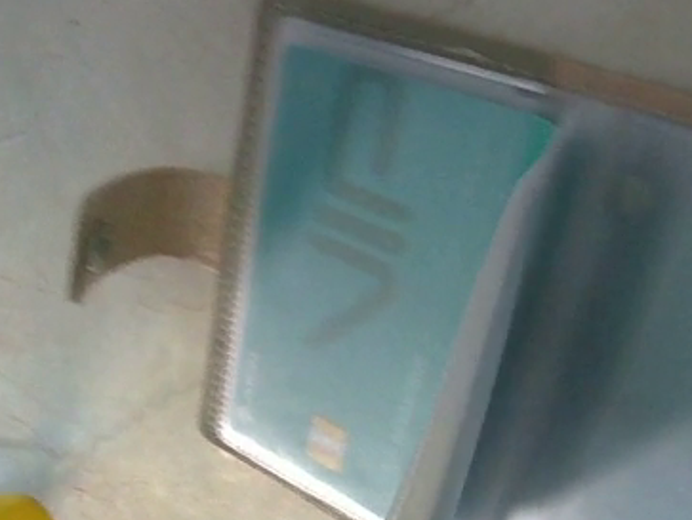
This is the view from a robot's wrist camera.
From the camera's point of view, which is nearer: the surface at [103, 6] or the surface at [599, 439]?
=> The surface at [599, 439].
How far is it from the surface at [683, 410] over to the surface at [317, 10]?
=> 9.7 cm.
Estimate the camera's range to the surface at [155, 103].
=> 17.7 cm.
